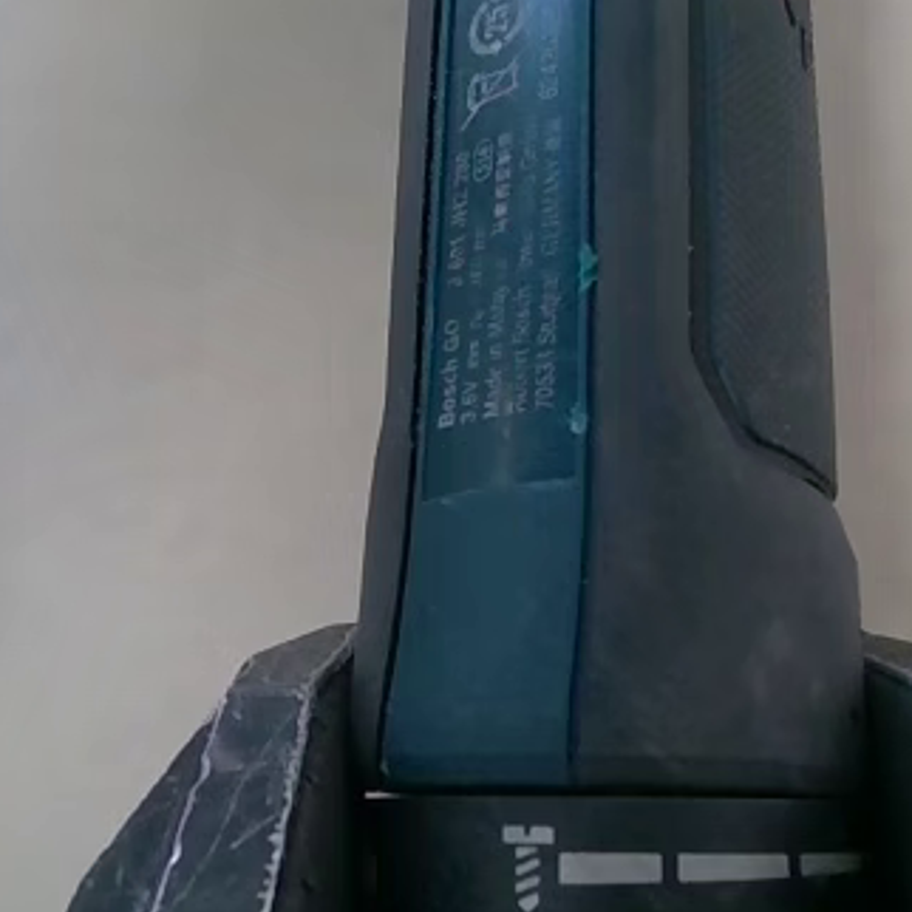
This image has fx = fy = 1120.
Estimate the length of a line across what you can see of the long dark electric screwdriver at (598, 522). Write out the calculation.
Physical size ≈ 3.3 cm
Opposite edges: (368, 533), (832, 511)
Size in the image = √((832 − 368)² + (533 − 511)²) = 465 px
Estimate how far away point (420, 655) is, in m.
0.07
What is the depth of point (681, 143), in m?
0.08
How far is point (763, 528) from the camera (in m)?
0.07
